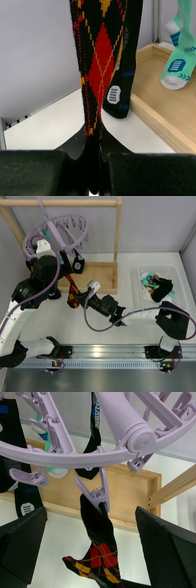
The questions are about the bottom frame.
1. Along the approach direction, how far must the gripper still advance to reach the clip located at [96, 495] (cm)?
3.9 cm forward.
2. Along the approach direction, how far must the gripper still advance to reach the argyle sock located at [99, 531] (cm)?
2.0 cm forward.
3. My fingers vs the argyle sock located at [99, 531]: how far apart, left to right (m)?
Approximately 0.015 m right.
